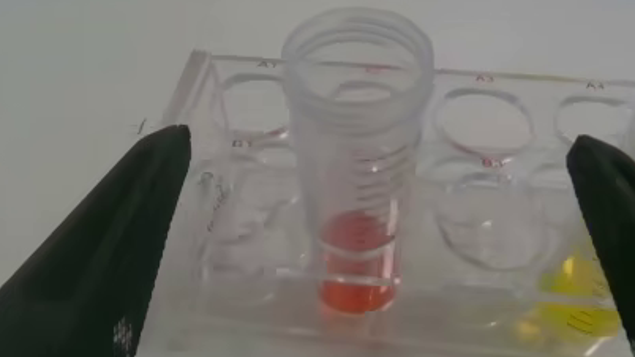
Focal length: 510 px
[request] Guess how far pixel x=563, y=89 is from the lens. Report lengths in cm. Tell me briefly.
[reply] Its depth is about 26.7 centimeters.
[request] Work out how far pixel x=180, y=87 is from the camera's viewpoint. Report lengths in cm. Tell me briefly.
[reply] Close to 26.7 centimeters.
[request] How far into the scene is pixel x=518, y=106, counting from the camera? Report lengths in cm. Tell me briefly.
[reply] It's 25.9 centimeters away.
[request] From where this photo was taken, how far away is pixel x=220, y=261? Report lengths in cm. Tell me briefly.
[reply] Pixel x=220, y=261 sits about 20.4 centimeters away.
